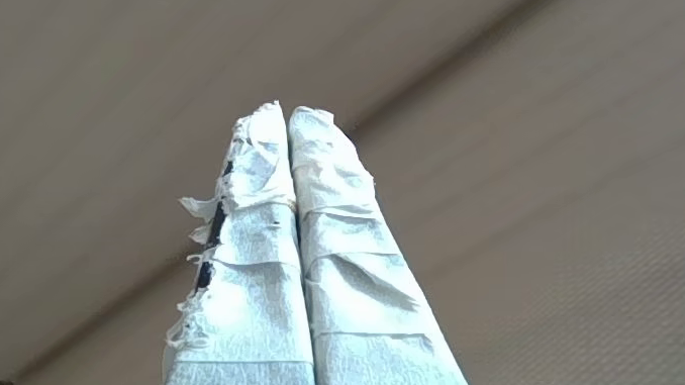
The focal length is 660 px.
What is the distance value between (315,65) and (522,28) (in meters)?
0.137

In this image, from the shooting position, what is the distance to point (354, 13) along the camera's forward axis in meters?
0.448

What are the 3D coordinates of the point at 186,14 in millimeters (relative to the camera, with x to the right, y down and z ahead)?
(-116, -133, 476)

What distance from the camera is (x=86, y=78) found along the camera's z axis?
52.4cm

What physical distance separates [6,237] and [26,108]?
168 mm

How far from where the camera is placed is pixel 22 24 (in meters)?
0.512

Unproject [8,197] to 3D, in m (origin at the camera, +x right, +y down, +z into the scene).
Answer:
(-0.335, 0.006, 0.619)

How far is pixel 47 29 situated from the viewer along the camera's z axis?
50.9 centimetres

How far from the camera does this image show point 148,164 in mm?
555

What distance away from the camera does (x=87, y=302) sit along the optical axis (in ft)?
2.175

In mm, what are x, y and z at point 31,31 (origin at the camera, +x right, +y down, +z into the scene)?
(-259, -135, 513)

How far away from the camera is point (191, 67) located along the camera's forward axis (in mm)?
496

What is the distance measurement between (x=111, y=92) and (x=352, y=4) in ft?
0.713

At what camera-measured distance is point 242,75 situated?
0.490m

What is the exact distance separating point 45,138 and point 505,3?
1.321ft

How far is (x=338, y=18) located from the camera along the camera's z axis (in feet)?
1.481

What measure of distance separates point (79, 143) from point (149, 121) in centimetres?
8.2
